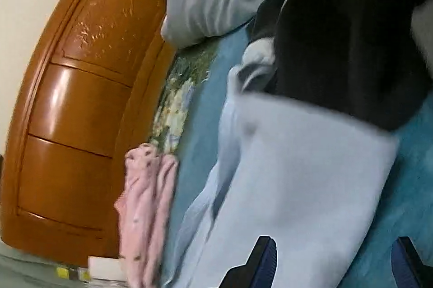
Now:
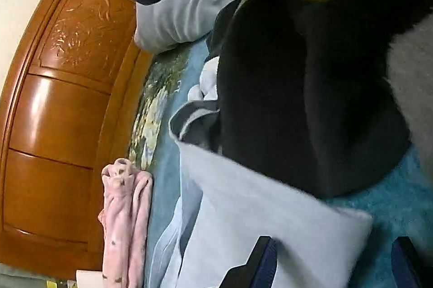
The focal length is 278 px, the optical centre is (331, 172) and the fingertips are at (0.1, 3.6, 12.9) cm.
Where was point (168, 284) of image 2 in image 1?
[194, 251]
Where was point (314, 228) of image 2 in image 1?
[354, 153]
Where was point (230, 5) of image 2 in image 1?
out of view
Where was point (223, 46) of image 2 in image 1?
[278, 24]
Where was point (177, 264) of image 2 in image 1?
[206, 230]
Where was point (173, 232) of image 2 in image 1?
[206, 197]
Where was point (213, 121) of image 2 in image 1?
[269, 81]
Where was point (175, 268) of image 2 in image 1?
[204, 234]
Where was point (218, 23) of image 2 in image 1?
[261, 12]
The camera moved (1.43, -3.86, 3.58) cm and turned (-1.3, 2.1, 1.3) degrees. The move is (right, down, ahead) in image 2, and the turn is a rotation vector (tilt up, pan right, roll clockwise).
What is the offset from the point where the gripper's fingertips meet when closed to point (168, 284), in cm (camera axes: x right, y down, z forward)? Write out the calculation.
Same point in image 1: (194, 251)
Lens distortion: too large to triangulate
Depth: about 27.8 cm
Right of the camera: about -20.0 cm
Down from the camera: about 13.8 cm
From the fingertips = (right, down, depth) - fingertips = (-20.0, 13.8, 27.8) - (0.1, 3.6, 12.9) = (-20.1, 10.2, 14.9) cm
Would the fingertips close on that exact spot? no
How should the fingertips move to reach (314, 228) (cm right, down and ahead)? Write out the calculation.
Same point in image 1: (354, 153)
Lens distortion: small
Without the rotation = (354, 153) rotated by (1.3, -2.1, -1.3) degrees = (343, 146)
Parallax in y = 146 - 228 = -82 px
Pixels from centre = 146 - 172 = -26 px
Depth = (focal length * move down - pixels from centre * move ahead) / parallax = (278 * (-3.86) - (-26) * 3.58) / (-82) = (-1073.08 - (-93.08)) / (-82) = -980 / (-82) = 12.0 cm
Right of the camera = (x - centre x) * depth / focal length = (314 - 331) * 12.0 / 278 = -0.7 cm
Down from the camera = (y - centre y) * depth / focal length = (228 - 172) * 12.0 / 278 = 2.4 cm
From the fingertips = (right, down, depth) - fingertips = (-0.7, 2.4, 12.0) - (0.1, 3.6, 12.9) = (-0.8, -1.2, -0.9) cm
Would the fingertips close on that exact spot? maybe
